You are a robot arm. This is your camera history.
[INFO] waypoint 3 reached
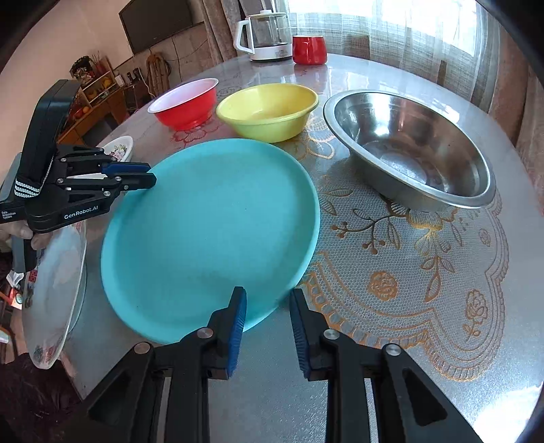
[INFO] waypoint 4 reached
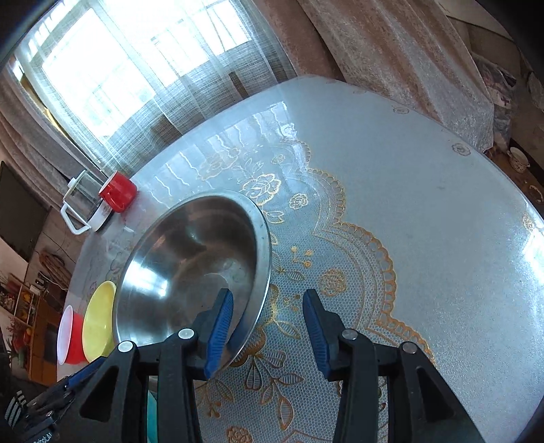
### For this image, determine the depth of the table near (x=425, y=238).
Its depth is about 13.2 cm.

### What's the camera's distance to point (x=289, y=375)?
That's 12.3 cm.

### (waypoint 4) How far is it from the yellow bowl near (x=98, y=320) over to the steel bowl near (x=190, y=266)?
Just about 19.8 cm.

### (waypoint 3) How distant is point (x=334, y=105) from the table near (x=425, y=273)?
Looks like 16.2 cm.

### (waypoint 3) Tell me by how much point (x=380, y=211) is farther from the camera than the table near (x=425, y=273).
3.3 cm farther.

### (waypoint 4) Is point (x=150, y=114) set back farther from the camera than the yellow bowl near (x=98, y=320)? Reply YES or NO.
YES.

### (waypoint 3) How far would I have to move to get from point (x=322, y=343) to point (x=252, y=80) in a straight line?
Close to 48.3 cm.

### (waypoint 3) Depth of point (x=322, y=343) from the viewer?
Estimated at 7.1 cm.

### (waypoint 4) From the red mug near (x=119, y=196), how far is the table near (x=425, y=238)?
It comes to 59.0 cm.

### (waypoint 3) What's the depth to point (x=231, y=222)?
Close to 16.6 cm.

